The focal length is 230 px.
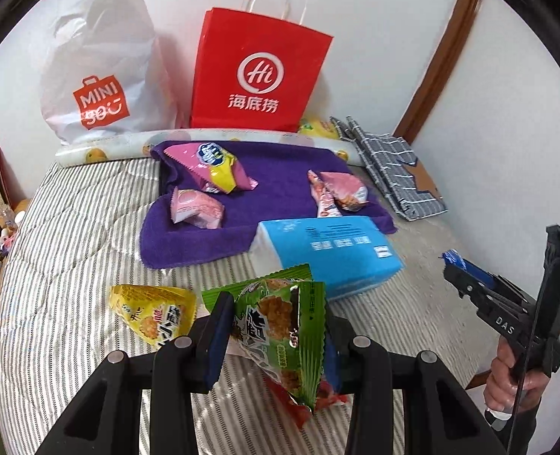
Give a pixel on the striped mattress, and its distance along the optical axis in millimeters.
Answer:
[79, 241], 201 millimeters

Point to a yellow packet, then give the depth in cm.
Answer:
(151, 313), 15.1 cm

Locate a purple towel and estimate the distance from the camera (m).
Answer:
[275, 211], 0.326 m

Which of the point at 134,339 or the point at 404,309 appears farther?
the point at 404,309

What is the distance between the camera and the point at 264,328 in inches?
3.46

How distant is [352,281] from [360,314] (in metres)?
0.067

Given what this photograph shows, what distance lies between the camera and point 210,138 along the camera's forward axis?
0.359m

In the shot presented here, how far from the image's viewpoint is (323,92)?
534 mm

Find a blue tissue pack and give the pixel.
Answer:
(332, 253)

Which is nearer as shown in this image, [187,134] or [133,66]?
[133,66]

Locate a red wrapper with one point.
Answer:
(324,394)

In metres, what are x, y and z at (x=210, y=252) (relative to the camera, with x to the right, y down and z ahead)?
(-0.072, 0.026, 0.233)

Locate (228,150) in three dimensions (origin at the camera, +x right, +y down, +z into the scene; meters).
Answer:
(-0.086, -0.132, 0.376)

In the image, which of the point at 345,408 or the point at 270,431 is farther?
the point at 345,408

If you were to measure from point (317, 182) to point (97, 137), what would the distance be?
38.6cm

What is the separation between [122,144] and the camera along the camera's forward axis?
11.64 inches

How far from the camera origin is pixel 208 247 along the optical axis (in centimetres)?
22.9

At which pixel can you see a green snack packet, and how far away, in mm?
[283, 328], 82 mm

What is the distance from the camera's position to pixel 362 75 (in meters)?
0.514

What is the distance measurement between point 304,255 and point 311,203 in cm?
16.7

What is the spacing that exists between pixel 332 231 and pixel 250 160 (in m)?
0.225

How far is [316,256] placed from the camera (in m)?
0.211

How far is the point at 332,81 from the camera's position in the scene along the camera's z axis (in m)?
0.513
